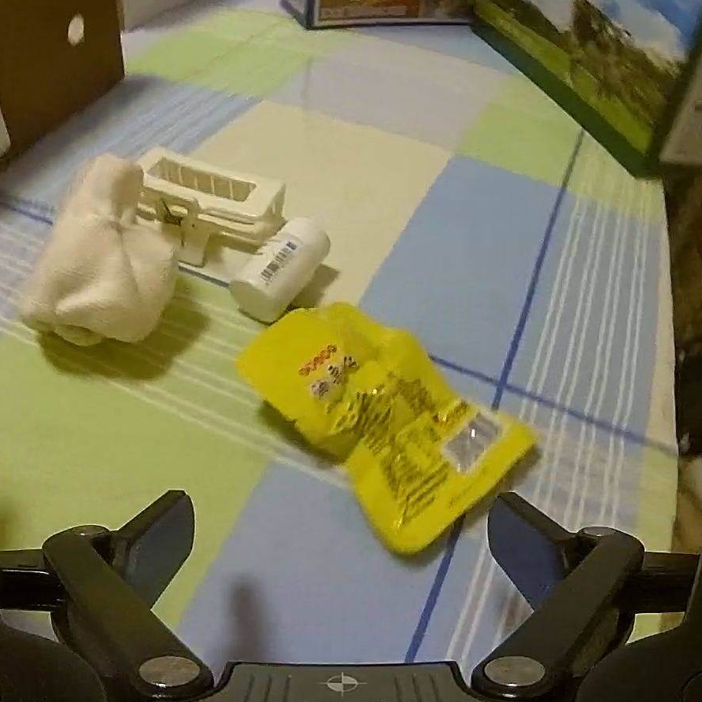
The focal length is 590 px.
Can I get the width of the small white bottle at (278, 272)?
My estimate is 26 millimetres.

How far from the camera would you say the yellow bag at (357, 386) is?
It's roughly 229 millimetres from the lens.

Please determine how far apart the yellow bag at (357, 386) and the small white bottle at (278, 272) are.
65 millimetres

